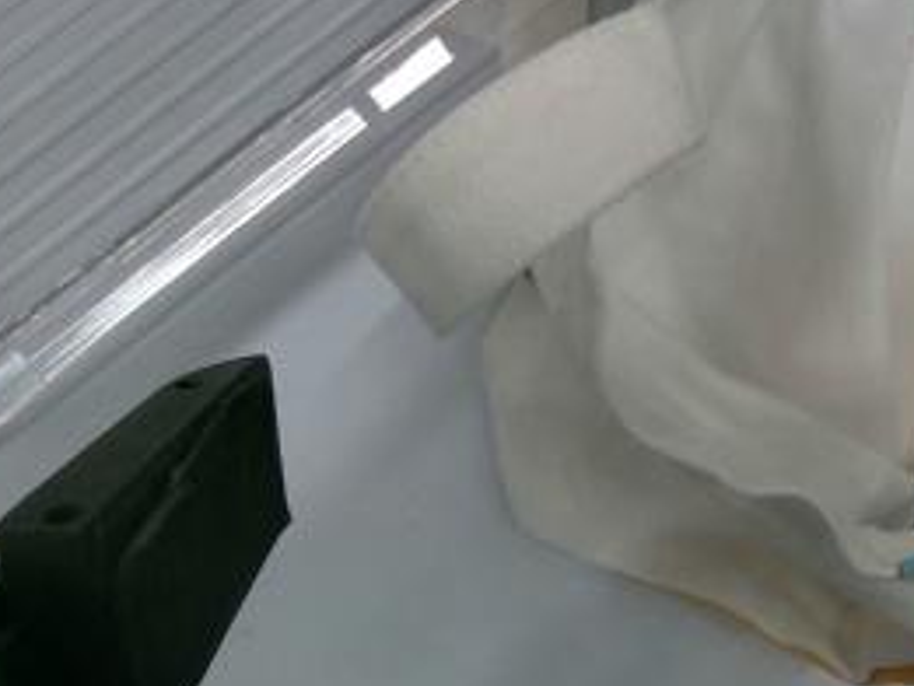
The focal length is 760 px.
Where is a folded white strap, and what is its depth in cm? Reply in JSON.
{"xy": [527, 187], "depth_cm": 10.6}
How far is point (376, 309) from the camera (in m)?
0.208
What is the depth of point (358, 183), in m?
0.204
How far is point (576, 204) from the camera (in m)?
0.106
